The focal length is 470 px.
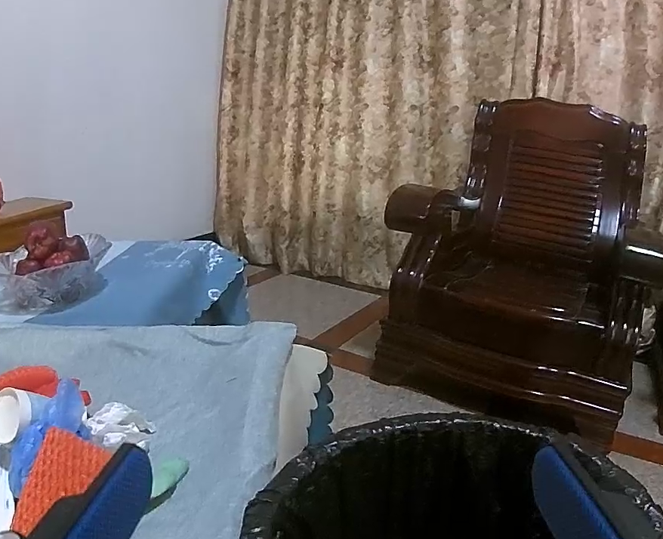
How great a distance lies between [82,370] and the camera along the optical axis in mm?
529

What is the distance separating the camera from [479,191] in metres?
1.74

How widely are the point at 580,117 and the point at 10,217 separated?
210.7cm

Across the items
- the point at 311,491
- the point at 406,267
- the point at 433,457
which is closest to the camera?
the point at 311,491

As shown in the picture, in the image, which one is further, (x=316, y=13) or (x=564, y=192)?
(x=316, y=13)

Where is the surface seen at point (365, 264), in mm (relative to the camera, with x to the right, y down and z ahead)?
(174, -26, 2360)

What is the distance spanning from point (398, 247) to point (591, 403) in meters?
1.32

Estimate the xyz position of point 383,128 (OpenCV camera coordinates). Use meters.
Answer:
(0.249, -0.685, 2.164)

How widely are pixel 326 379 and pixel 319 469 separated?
0.30 meters

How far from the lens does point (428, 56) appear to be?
6.458 feet

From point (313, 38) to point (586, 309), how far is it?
6.092 feet

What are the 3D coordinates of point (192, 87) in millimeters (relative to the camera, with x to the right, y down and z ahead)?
(-783, -1042, 2406)

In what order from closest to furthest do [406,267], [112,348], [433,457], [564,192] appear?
[433,457] < [112,348] < [406,267] < [564,192]

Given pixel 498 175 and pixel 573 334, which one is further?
pixel 498 175

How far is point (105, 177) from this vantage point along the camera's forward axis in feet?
6.72

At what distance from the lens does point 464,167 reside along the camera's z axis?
1.96 m

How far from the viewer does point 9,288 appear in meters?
0.70

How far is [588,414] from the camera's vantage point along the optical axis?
42.83 inches

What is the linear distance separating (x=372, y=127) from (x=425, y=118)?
27.0 cm

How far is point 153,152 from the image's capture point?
227.9 cm

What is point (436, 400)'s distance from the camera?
4.510ft

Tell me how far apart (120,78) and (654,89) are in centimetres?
239.6

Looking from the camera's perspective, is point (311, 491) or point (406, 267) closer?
point (311, 491)
